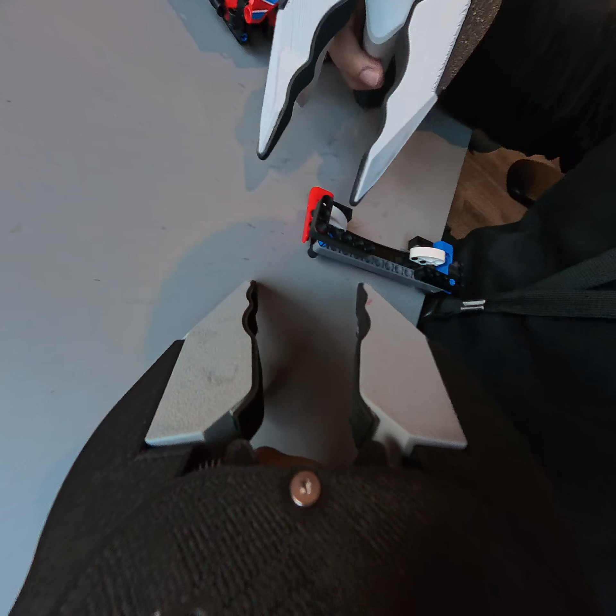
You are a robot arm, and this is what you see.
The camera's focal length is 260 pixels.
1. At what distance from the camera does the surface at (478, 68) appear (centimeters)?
23.0 cm
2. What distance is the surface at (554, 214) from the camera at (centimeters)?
20.1 cm
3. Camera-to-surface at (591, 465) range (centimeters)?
13.6 cm
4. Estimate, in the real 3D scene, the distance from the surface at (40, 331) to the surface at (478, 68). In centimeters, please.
36.8 cm
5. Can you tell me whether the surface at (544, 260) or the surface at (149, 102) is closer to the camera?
The surface at (149, 102)
